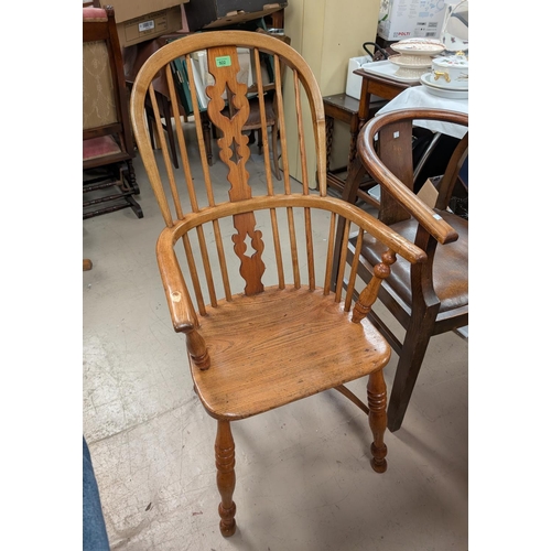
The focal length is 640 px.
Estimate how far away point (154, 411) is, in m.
1.820
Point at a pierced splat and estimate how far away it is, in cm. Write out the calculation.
Pixel: (235, 160)
Opposite edges: (219, 47), (255, 292)
Span in the image = √((255 − 219)² + (292 − 47)²) = 248 px
True span ≈ 59.3 cm
Distance from the camera = focal length × true span / span in the image = 640 × 59.3 / 248 = 153.0 cm
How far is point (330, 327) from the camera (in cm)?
151.7
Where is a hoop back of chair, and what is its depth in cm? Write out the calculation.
Pixel: (242, 179)
Opposite edges: (203, 33), (276, 287)
Span in the image = √((276 − 203)² + (287 − 33)²) = 264 px
True span ≈ 65.8 cm
Distance from the camera = focal length × true span / span in the image = 640 × 65.8 / 264 = 159.5 cm
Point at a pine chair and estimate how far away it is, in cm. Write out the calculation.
Pixel: (258, 256)
Opposite edges: (209, 35), (231, 533)
Span in the image = √((231 − 209)² + (533 − 35)²) = 498 px
True span ≈ 119.6 cm
Distance from the camera = focal length × true span / span in the image = 640 × 119.6 / 498 = 153.7 cm
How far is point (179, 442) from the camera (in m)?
1.739
